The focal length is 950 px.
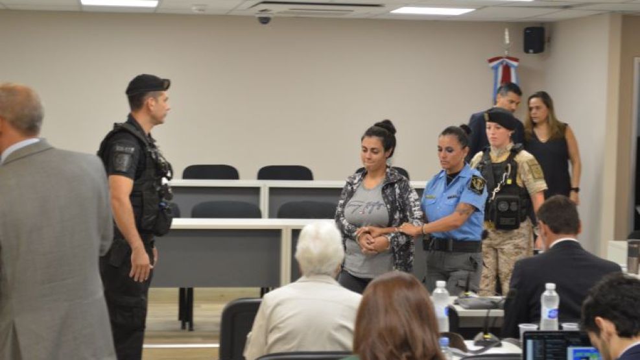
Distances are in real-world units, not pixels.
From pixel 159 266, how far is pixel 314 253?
3634 millimetres

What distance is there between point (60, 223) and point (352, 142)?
9.25 meters

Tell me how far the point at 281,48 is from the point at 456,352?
8.89 m

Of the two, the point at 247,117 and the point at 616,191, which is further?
the point at 247,117

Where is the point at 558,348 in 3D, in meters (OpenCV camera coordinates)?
(0.78, 0.55, 3.13)

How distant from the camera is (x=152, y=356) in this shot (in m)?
6.73

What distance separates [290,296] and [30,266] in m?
0.92

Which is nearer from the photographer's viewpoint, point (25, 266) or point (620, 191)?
point (25, 266)

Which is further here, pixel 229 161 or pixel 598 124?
pixel 229 161

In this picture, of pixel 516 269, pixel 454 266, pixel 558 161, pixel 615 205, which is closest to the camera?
pixel 516 269

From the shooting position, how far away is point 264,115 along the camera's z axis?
1236 cm

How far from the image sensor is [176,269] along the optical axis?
23.1ft

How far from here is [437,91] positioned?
1259cm

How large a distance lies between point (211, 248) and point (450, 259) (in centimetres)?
219

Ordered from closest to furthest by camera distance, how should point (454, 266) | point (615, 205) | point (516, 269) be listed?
point (516, 269) → point (454, 266) → point (615, 205)

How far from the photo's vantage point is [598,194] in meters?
10.4

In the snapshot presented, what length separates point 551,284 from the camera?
4000 millimetres

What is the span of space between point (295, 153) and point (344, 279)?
7075 mm

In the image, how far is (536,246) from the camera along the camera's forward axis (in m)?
6.88

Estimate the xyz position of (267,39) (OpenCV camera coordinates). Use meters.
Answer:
(-0.68, -1.81, 12.26)

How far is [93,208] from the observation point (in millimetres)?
3529

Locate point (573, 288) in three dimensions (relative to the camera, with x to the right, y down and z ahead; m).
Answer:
(1.08, 0.46, 4.07)

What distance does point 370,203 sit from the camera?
539cm
